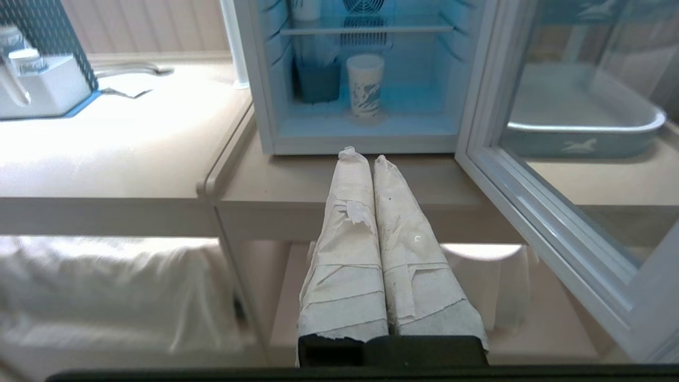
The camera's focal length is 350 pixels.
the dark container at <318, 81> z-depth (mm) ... 674
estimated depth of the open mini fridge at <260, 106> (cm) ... 57.2
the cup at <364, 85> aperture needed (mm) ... 55
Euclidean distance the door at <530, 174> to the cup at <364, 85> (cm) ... 30.4
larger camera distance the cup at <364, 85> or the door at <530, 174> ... cup
